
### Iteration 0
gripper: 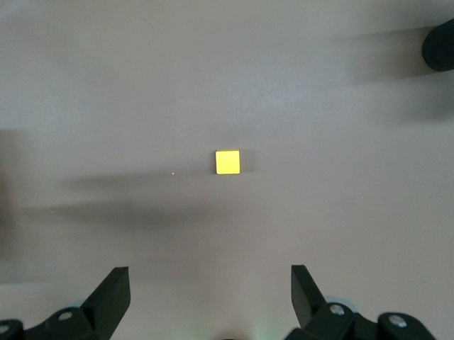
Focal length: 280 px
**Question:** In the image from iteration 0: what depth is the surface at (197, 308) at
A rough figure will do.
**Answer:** Approx. 70 centimetres


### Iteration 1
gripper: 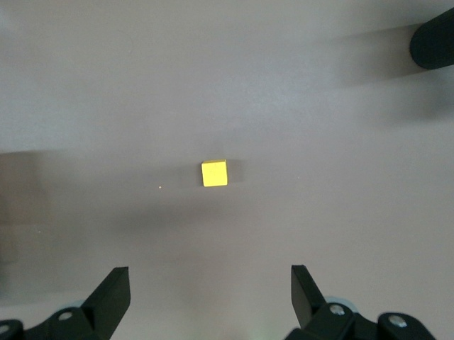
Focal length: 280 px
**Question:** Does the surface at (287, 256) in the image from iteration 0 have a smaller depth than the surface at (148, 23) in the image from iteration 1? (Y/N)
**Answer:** N

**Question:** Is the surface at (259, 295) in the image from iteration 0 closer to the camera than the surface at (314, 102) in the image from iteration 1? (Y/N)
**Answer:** N

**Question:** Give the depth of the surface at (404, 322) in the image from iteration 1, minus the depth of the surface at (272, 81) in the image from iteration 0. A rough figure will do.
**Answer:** -51 centimetres

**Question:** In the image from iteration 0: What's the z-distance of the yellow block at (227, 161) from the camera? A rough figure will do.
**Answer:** Approx. 58 centimetres

